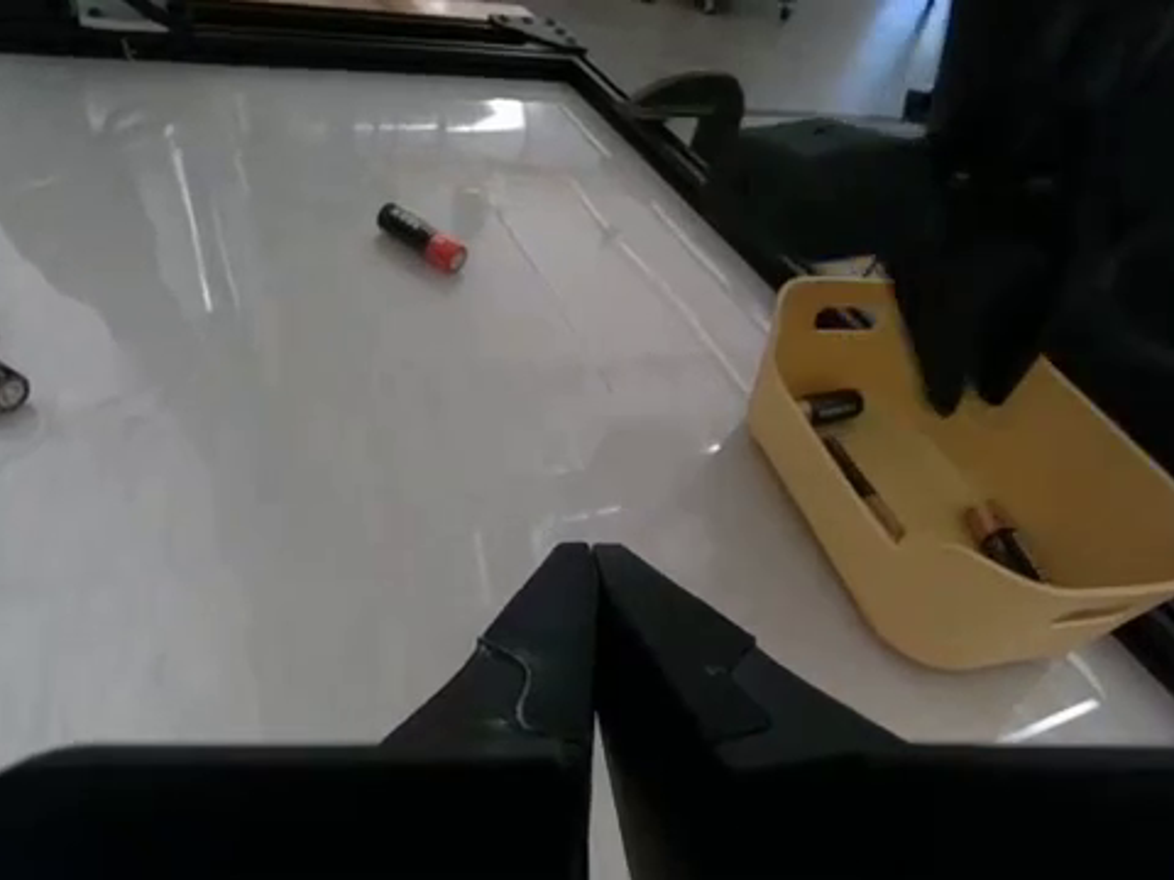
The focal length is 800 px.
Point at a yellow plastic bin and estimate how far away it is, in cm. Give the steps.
Pixel: (1121, 536)
Endpoints: (775, 319), (1105, 632)
Size in pixels = √((1105 − 775)² + (632 − 319)²) = 455 px
True size ≈ 15.4 cm
Depth = focal length × true size ÷ size in pixels = 800 × 15.4 ÷ 455 = 27.1 cm
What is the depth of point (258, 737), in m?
0.207
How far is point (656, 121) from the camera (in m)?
0.532
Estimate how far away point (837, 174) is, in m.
0.212
